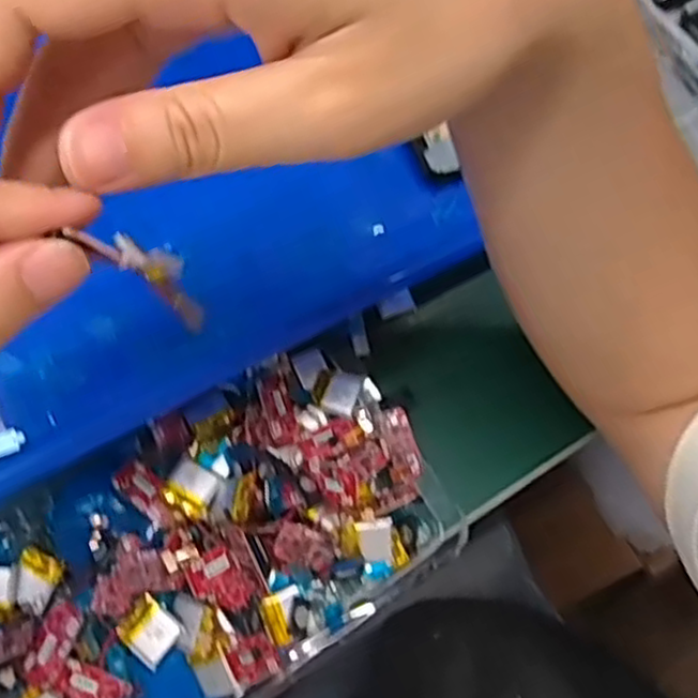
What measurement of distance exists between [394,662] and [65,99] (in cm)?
38.1

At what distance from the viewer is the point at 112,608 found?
294 millimetres

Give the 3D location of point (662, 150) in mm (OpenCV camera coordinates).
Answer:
(91, -60, 228)

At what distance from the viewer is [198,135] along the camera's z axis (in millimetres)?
140

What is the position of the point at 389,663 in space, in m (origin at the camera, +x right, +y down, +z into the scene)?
(0.018, 0.173, 0.450)

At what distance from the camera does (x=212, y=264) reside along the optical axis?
0.344m

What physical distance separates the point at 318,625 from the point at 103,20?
0.255m

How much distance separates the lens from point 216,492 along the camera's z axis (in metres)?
0.311

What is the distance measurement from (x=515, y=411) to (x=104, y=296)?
20.3cm

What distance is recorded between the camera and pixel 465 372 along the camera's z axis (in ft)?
1.244

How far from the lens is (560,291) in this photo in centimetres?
27.3

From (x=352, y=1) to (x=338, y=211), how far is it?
22.3 cm

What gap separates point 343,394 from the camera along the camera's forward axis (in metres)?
0.336

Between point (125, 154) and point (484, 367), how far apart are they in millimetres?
268

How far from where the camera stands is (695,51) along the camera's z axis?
384mm

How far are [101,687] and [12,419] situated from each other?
0.109m

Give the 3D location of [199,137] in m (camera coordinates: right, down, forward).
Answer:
(-0.030, -0.042, 0.140)

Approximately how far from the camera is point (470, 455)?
1.260 ft
